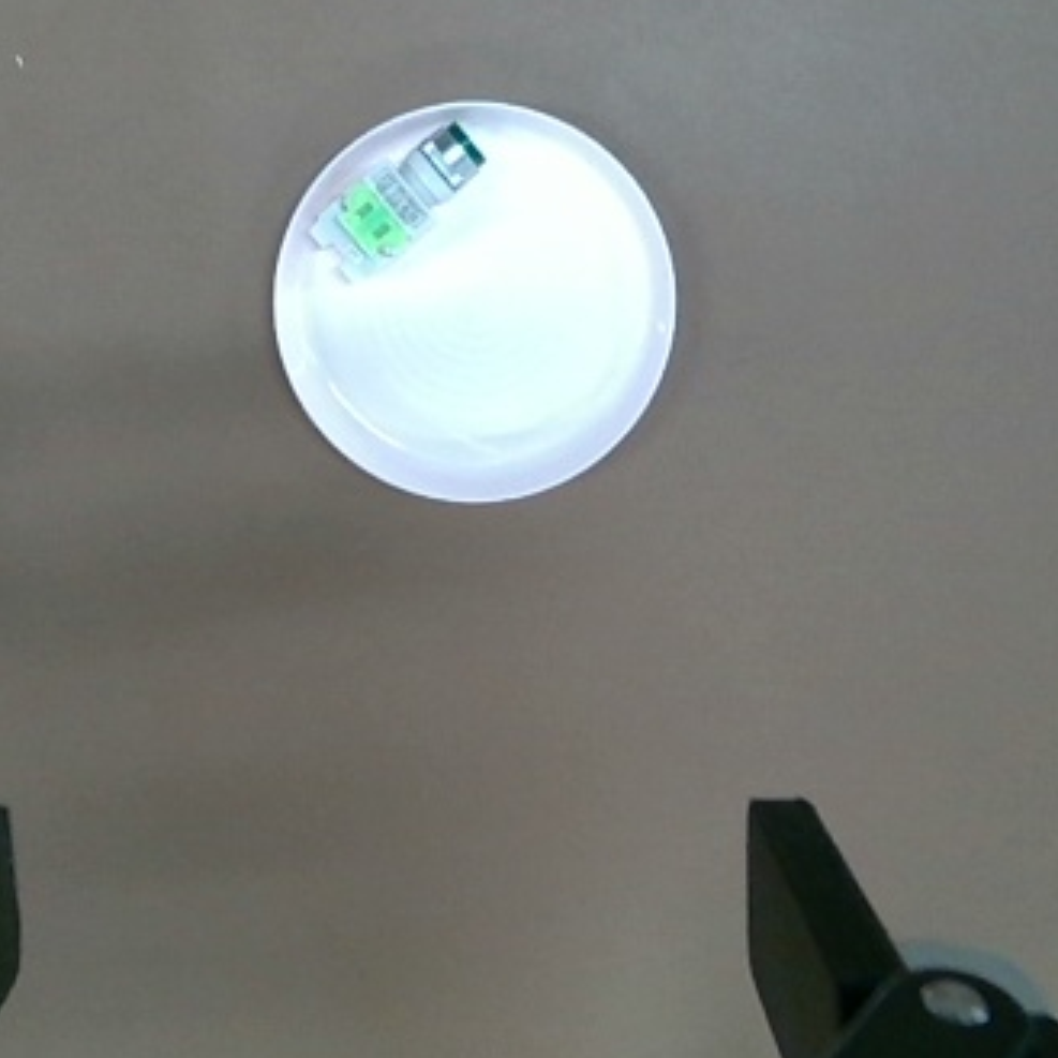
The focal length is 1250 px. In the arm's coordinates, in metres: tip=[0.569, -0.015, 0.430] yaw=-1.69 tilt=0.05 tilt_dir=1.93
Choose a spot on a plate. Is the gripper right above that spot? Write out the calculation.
Plate: at (474, 371)
Where the gripper would land: (471, 374)
Gap right in the picture ~ 0.001 m
Gap up in the picture ~ 0.002 m
Picture right, in the arm's axes = (cos(yaw), sin(yaw)) = (cos(-1.69), sin(-1.69)) = (-0.119, -0.993)
Picture up, in the arm's axes = (-sin(yaw), cos(yaw)) = (0.993, -0.119)
Move = gap right * picture right + gap up * picture up = 0.001 * (-0.119, -0.993) + 0.002 * (0.993, -0.119) = (0.002, -0.001) m
New position = tip + move = (0.569, -0.015) + (0.002, -0.001) = (0.571, -0.016) m
Distance to move = sqrt(0.002**2 + (-0.001)**2) = 0.002 m
Lined up (within 0.02 m)? 0.002 < 0.02, so yes
